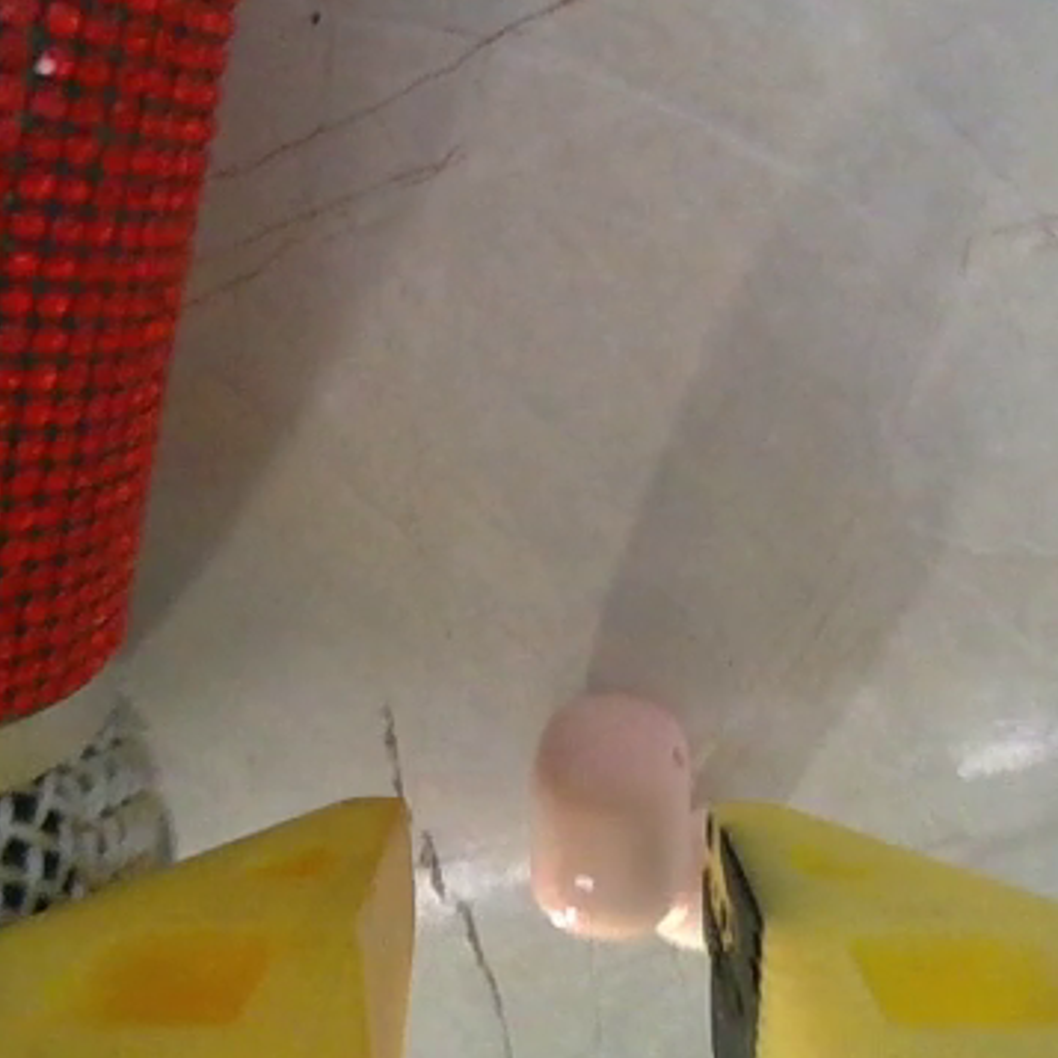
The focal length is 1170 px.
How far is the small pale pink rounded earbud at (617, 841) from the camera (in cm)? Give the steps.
True size ≈ 2.1 cm
Opposite edges: (614, 938), (622, 695)
Size in pixels = √((622 - 614)² + (938 - 695)²) = 243 px
Depth = focal length × true size / size in pixels = 1170 × 2.1 / 243 = 10.1 cm
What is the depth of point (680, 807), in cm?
10.5
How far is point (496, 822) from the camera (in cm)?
11.3
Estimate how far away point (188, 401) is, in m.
0.104
